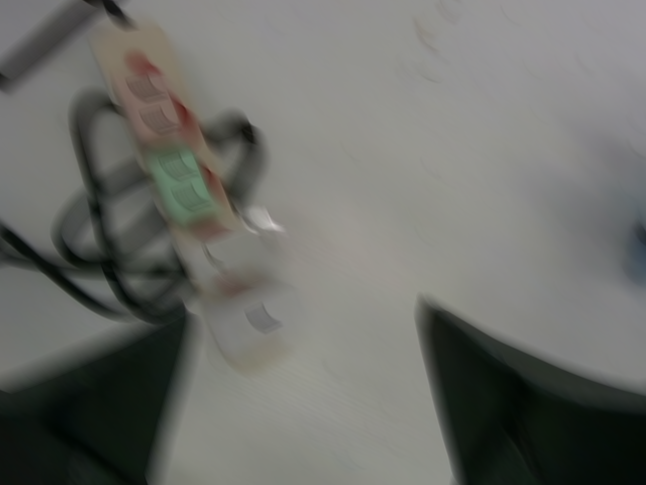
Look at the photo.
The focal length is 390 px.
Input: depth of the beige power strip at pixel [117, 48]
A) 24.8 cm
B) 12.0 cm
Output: A
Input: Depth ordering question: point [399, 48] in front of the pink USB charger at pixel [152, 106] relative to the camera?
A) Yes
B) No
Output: B
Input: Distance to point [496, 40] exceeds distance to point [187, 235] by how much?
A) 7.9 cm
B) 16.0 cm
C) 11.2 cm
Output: C
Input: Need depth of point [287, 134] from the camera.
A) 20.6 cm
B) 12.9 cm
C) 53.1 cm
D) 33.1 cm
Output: D
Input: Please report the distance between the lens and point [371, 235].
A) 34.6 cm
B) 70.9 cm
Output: A
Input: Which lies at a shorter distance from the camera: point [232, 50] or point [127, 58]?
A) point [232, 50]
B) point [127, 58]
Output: B
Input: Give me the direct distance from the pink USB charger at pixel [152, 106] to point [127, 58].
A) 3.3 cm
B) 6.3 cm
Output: B
